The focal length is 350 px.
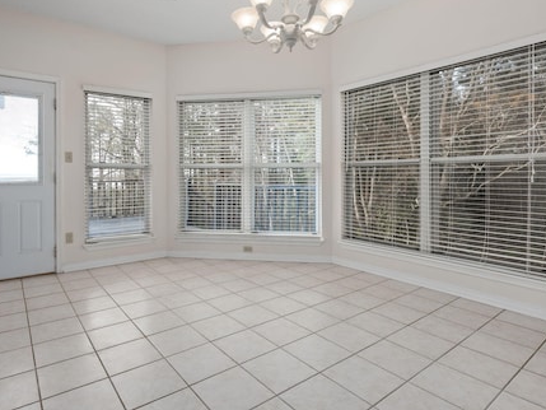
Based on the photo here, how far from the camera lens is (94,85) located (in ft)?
12.2

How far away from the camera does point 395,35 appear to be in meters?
3.58

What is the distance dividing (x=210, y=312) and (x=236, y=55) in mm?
3093

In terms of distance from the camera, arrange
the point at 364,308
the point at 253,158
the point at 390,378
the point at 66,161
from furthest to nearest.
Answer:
the point at 253,158
the point at 66,161
the point at 364,308
the point at 390,378

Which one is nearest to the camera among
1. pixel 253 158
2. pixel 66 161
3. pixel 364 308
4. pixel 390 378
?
pixel 390 378

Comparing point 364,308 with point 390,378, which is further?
point 364,308

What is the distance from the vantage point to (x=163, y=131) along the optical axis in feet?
14.2

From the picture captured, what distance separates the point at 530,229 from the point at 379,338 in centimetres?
155

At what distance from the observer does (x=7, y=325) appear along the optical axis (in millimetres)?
2374

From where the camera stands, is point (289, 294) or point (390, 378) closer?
point (390, 378)

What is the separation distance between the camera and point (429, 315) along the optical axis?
2.90 m

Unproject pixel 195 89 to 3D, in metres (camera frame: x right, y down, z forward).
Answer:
(-1.01, -1.49, 4.27)

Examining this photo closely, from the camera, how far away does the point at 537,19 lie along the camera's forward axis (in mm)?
2764

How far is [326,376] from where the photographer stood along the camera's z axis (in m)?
1.99

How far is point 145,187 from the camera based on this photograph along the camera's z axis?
14.1ft

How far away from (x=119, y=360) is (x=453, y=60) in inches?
139

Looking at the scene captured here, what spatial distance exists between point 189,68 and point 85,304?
303cm

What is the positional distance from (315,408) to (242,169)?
3024mm

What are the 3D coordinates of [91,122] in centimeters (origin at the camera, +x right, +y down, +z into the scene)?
(-215, -97, 379)

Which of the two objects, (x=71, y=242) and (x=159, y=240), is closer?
(x=71, y=242)

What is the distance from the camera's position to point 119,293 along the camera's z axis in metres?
3.10

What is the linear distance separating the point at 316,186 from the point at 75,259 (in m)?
2.94

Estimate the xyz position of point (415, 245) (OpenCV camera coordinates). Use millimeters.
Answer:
(1394, 384, 3660)
